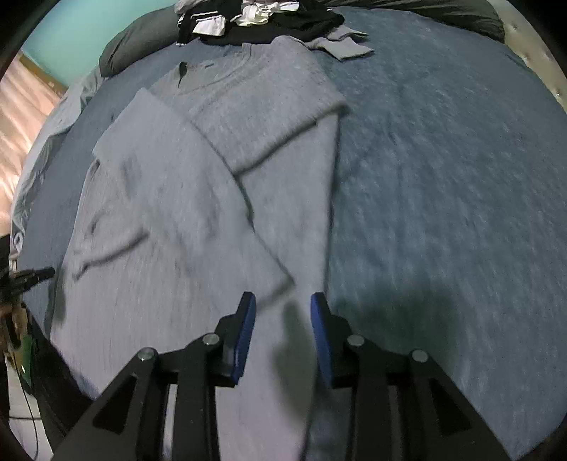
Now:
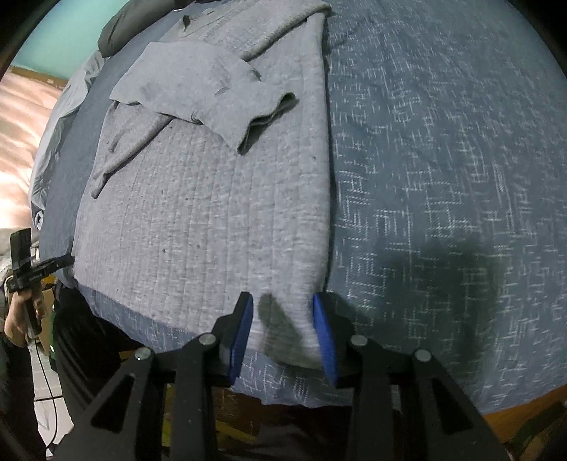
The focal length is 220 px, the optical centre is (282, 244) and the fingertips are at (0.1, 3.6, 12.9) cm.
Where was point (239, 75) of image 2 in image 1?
[229, 213]
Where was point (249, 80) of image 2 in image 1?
[241, 229]
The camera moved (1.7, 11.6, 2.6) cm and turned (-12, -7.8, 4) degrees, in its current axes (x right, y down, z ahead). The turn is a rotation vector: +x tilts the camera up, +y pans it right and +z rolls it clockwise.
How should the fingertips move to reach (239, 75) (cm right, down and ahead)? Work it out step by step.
Match in image 1: (229, 213)
Lens distortion: too large to triangulate
Depth ≈ 19.3 cm
Right of the camera ≈ -4.9 cm
Down from the camera ≈ -19.4 cm
Offset = (right, down, depth) - fingertips = (-4.9, -19.4, 19.3) - (0.1, 3.6, 12.9) = (-5.0, -23.0, 6.4) cm
Between the fingers? no
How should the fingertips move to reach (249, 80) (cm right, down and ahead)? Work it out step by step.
Match in image 1: (241, 229)
Lens distortion: too large to triangulate
Depth ≈ 18.4 cm
Right of the camera ≈ -3.5 cm
Down from the camera ≈ -17.5 cm
Offset = (right, down, depth) - fingertips = (-3.5, -17.5, 18.4) - (0.1, 3.6, 12.9) = (-3.6, -21.1, 5.5) cm
Between the fingers? no
